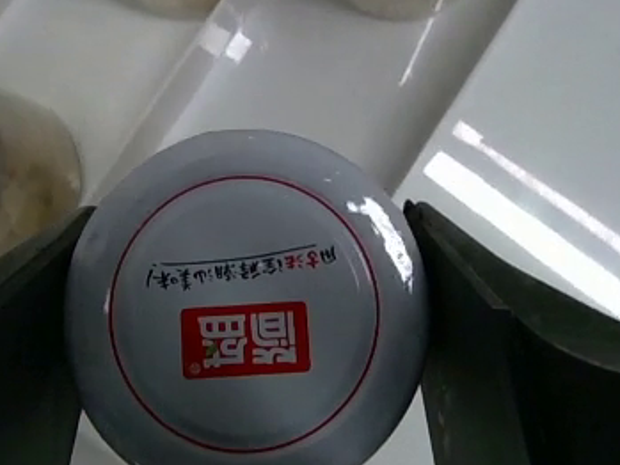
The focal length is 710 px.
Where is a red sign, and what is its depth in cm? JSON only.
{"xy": [244, 338], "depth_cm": 10.6}
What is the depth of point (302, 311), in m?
0.107
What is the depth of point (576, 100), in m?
0.248
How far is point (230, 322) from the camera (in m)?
0.107
